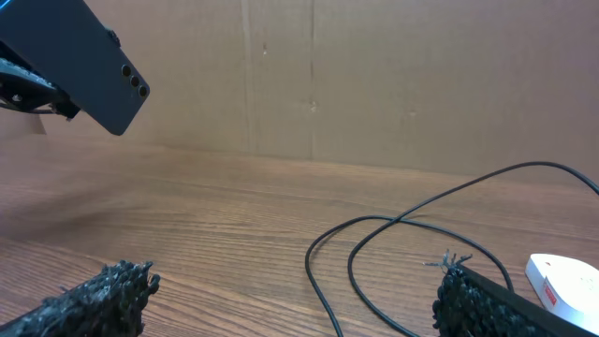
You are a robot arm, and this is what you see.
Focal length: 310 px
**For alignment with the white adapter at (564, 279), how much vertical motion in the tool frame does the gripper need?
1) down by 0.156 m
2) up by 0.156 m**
1

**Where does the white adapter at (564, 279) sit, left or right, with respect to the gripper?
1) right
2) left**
1

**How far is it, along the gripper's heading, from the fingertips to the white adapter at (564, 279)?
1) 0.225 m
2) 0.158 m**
2

